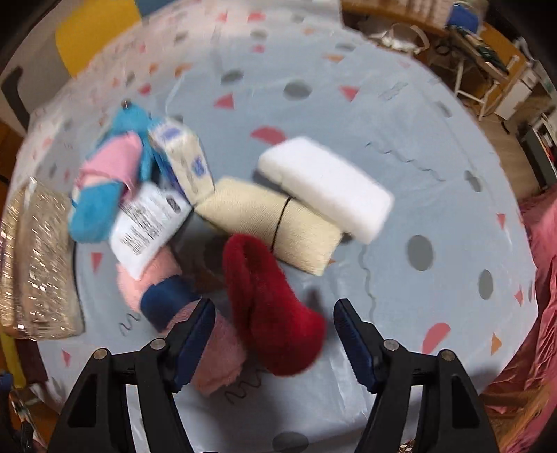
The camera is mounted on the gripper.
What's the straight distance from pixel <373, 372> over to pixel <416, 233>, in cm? 13.8 cm
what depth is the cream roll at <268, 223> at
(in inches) 5.6 in
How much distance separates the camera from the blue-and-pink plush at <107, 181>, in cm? 11.6 cm
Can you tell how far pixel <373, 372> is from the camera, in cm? 6.3 cm
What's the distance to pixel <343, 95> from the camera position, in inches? 7.6 in
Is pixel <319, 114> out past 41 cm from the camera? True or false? false
